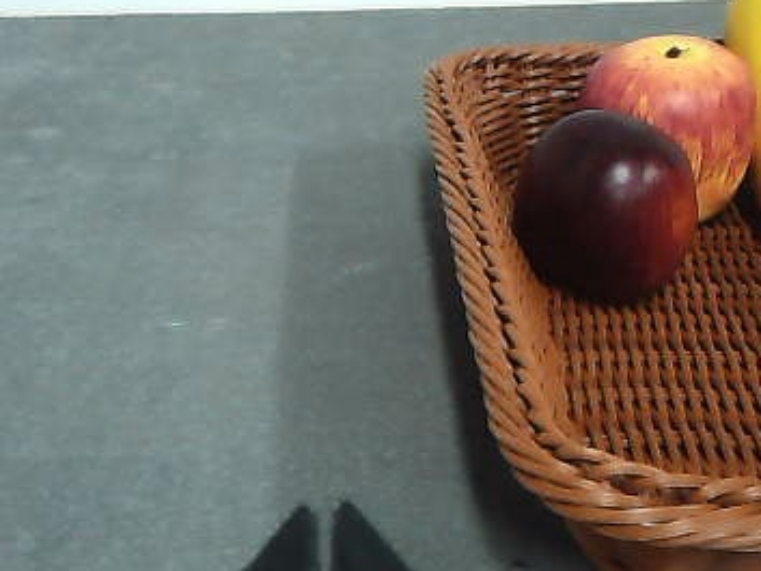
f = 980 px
For someone facing the lens head-on, which arm, left or right, would have to reach across their body to touch the wicker basket @ (729, 447)?
Answer:
right
Suppose the red apple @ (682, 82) gets bumped leftward in the photo. Does that move it toward the centre?
Answer:
yes
